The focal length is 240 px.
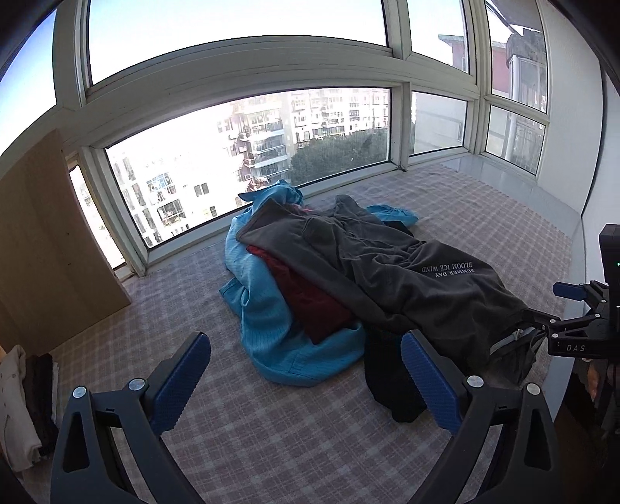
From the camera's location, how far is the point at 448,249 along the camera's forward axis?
1.040ft

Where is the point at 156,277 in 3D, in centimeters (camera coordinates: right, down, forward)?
(-33.8, 3.6, 45.8)

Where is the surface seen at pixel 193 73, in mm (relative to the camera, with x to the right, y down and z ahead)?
(-209, -347, 298)

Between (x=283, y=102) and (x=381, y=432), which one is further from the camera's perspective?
(x=283, y=102)

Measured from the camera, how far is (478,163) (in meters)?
0.878

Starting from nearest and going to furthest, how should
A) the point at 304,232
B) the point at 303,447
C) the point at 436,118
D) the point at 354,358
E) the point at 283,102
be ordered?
the point at 303,447 → the point at 354,358 → the point at 304,232 → the point at 283,102 → the point at 436,118

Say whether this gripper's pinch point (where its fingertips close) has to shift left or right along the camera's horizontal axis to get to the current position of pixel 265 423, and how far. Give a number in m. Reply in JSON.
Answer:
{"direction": "left", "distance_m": 0.050}

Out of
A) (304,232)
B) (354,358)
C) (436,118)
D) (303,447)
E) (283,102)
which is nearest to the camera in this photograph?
(303,447)

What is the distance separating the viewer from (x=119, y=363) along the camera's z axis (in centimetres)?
29.5

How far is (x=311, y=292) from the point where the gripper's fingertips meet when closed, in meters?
0.178

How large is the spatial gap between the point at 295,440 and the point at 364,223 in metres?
0.413

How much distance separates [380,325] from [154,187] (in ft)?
1.711

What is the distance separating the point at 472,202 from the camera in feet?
1.916

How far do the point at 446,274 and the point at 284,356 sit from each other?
25.4 cm

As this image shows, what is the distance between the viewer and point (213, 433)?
0.738 ft

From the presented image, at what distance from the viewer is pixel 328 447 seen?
210 mm

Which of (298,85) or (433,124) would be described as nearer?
(298,85)

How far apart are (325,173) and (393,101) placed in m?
0.360

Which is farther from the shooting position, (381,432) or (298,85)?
(298,85)

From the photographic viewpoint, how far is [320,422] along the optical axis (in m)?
0.236

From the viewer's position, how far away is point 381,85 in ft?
1.832

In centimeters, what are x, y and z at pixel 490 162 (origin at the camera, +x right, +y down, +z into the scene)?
(98.6, -53.1, 91.4)

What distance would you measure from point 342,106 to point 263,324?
608 millimetres

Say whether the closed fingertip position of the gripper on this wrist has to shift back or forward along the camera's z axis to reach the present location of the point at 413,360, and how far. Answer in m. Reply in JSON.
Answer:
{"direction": "back", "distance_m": 0.039}

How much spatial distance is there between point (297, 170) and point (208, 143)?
0.845 feet

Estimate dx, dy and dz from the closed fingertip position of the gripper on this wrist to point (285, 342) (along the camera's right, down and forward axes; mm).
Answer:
(-27, 70, 166)

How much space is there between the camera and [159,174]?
42.7 centimetres
